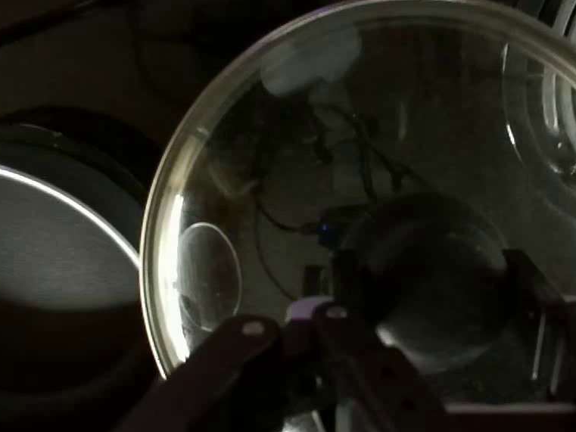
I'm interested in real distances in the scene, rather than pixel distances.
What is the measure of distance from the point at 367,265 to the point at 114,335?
255 mm

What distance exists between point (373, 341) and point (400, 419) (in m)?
0.031

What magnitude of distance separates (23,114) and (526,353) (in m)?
0.304

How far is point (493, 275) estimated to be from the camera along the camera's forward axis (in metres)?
0.153

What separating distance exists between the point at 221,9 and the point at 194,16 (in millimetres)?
16

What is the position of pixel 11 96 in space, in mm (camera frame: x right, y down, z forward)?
(-156, -68, 333)

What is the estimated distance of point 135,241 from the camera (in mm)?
270

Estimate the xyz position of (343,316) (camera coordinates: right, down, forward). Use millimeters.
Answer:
(13, 23, 125)

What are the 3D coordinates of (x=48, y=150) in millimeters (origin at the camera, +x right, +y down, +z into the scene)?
(-126, -34, 305)

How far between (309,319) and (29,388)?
305 millimetres

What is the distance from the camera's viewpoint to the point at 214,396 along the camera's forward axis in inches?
3.87

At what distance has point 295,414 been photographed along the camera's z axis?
0.120 meters

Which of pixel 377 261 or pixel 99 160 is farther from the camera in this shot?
pixel 99 160

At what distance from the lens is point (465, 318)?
15.1cm

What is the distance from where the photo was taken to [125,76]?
33.5 cm

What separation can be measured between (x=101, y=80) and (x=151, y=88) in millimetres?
27

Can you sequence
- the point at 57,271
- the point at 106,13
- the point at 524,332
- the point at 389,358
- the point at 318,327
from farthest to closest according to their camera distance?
the point at 57,271, the point at 106,13, the point at 524,332, the point at 318,327, the point at 389,358

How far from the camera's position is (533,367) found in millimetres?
137

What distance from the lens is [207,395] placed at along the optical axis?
99 millimetres

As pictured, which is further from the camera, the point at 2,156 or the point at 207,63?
the point at 207,63

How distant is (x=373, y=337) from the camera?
0.116 m

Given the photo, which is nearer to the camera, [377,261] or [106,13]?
[377,261]

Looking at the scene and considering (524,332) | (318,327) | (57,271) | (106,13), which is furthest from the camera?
(57,271)
